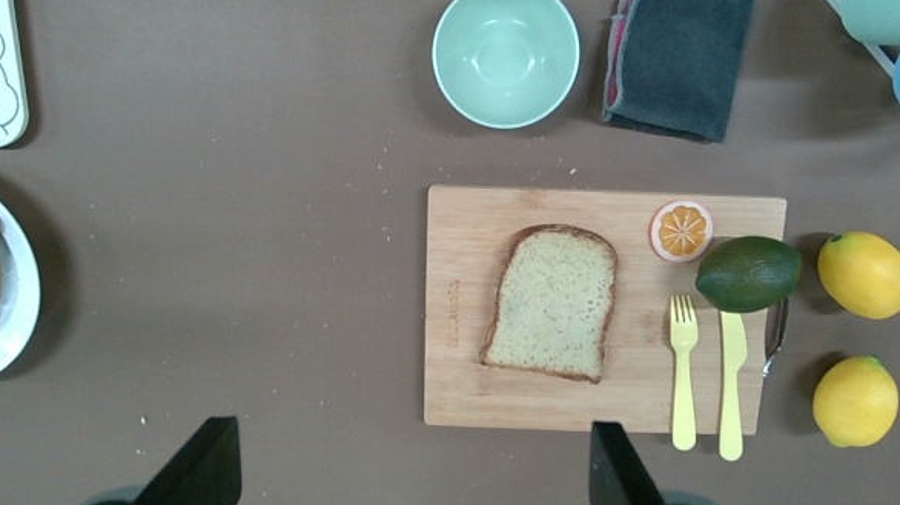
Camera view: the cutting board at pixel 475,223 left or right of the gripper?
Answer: right
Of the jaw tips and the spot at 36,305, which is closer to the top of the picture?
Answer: the spot at 36,305
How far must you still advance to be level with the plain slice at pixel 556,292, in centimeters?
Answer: 37.6 centimeters
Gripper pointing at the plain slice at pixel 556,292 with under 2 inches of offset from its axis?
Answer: no
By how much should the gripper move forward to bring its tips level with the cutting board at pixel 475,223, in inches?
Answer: 15.4 inches
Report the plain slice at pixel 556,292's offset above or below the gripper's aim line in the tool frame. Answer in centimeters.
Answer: down: 5.1 centimeters
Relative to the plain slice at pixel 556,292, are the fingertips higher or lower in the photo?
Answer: lower
